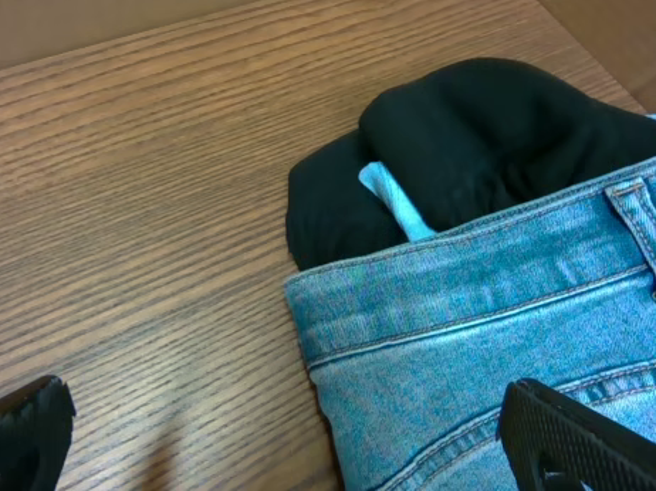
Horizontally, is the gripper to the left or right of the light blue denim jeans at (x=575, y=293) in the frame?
Left.
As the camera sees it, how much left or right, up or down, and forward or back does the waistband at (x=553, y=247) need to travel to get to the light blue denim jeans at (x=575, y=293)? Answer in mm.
6 millimeters to the right, 17 millimeters down and 5 millimeters back.
